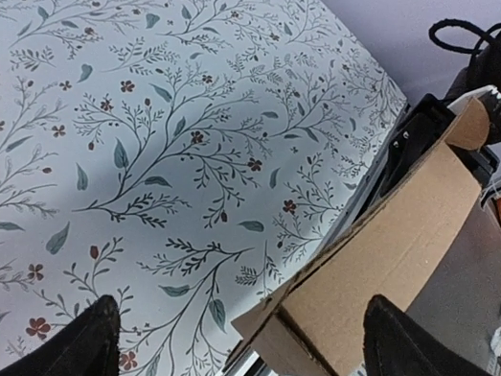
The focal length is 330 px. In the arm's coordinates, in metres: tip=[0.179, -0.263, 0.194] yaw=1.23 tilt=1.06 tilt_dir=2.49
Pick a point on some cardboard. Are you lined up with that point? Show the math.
Cardboard: at (305, 330)
Spot straight below the gripper: (131, 317)
Offset right in the image: about 0.043 m
Offset up in the image: about -0.006 m
Image right, in the arm's axes = (cos(yaw), sin(yaw)) = (cos(1.23), sin(1.23)) = (0.334, 0.942)
Image up, in the arm's axes = (-sin(yaw), cos(yaw)) = (-0.942, 0.334)
Move = offset right * image right + offset up * image up = 0.043 * (0.334, 0.942) + (-0.006) * (-0.942, 0.334) = (0.020, 0.039) m
Target = tip + move = (0.179, -0.263) + (0.020, 0.039) = (0.199, -0.224) m
Length of the move = sqrt(0.020^2 + 0.039^2) = 0.044 m
Lined up (within 0.02 m)? 0.044 >= 0.02, so no
